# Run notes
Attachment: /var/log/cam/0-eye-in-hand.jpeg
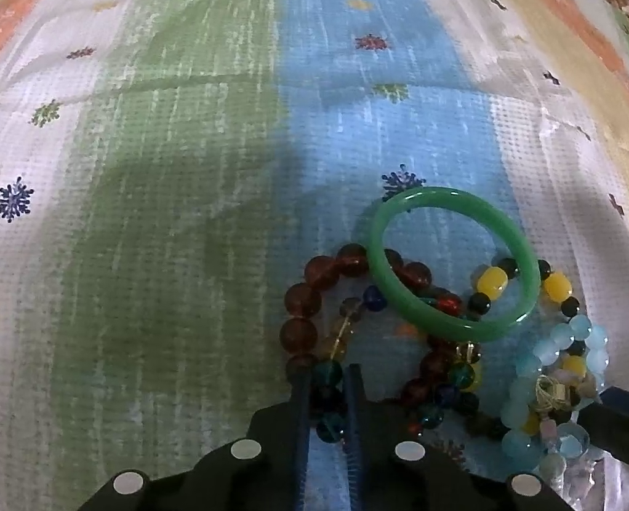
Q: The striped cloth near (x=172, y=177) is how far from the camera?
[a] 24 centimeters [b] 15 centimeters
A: b
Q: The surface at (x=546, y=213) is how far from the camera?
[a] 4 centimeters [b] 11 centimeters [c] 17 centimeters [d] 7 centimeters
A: c
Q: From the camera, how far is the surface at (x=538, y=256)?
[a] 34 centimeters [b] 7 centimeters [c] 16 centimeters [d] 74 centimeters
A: c
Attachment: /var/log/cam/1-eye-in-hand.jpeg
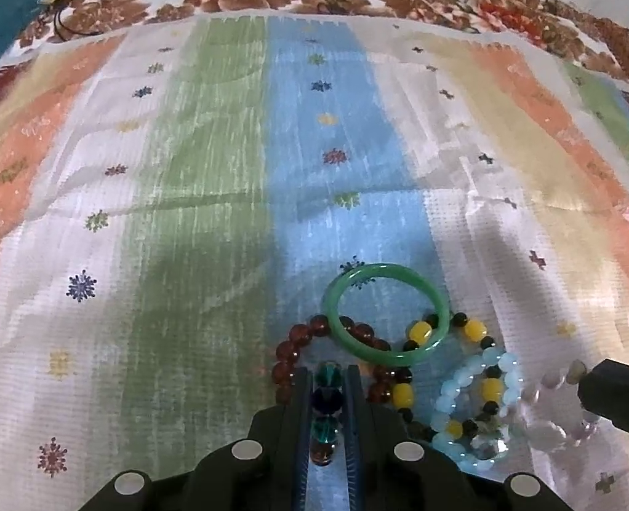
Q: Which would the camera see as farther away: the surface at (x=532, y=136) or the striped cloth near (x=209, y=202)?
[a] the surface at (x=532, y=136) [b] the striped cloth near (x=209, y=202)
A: a
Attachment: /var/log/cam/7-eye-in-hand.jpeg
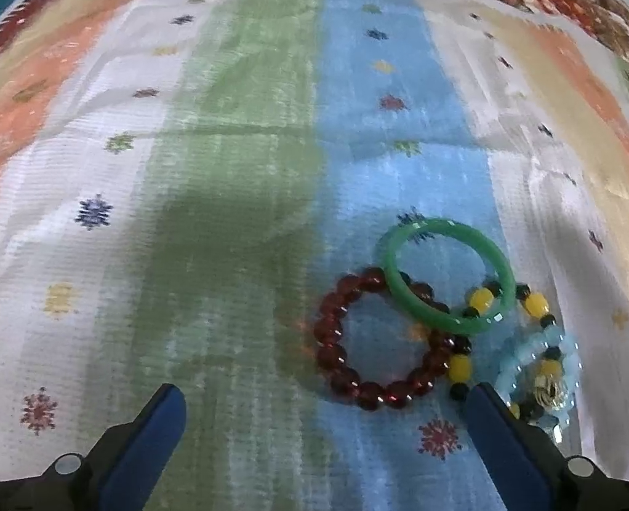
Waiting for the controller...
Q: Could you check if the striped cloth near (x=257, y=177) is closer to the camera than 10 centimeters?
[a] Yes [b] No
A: b
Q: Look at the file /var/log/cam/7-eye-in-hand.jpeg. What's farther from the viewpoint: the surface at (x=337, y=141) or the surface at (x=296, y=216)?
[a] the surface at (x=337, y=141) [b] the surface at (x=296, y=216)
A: a
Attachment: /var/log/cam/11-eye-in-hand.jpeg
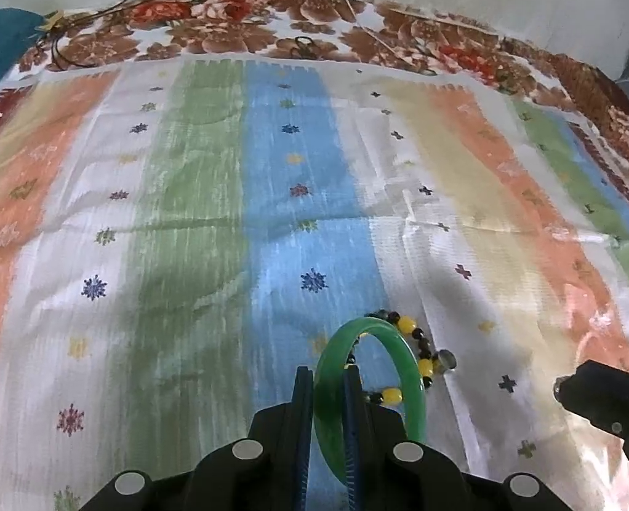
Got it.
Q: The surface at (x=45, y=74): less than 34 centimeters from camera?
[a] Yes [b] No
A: b
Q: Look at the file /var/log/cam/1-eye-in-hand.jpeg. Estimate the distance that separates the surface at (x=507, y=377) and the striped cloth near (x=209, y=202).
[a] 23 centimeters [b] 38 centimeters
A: a
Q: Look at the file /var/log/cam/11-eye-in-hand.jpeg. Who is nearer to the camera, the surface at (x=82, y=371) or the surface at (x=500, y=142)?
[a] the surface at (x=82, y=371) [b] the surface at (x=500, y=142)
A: a
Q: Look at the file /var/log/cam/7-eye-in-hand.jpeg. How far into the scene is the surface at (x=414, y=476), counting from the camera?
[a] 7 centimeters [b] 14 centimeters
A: b
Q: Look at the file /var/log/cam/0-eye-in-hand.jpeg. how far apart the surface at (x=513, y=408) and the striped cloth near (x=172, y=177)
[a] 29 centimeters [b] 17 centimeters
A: b
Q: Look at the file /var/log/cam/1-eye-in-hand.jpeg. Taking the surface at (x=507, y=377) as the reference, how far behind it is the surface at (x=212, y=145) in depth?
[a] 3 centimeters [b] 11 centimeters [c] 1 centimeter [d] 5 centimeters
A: b
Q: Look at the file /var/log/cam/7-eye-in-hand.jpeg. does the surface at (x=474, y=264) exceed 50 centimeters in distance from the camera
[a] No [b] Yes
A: a
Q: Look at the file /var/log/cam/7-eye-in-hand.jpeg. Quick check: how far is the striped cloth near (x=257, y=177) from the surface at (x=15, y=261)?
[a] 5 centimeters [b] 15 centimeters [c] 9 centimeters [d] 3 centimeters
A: b
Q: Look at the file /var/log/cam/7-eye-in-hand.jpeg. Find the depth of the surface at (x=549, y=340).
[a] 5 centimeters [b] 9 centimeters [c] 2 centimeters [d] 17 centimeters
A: d
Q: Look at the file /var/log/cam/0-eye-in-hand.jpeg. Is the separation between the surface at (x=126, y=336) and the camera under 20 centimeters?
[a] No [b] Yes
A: b
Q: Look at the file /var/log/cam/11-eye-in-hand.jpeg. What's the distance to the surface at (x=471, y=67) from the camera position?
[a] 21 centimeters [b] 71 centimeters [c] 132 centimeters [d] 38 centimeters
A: b
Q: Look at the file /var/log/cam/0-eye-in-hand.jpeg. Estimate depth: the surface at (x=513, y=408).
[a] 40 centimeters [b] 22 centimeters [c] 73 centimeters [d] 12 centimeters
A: d
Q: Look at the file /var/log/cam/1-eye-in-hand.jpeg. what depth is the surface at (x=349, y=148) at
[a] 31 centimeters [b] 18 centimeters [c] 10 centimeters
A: a
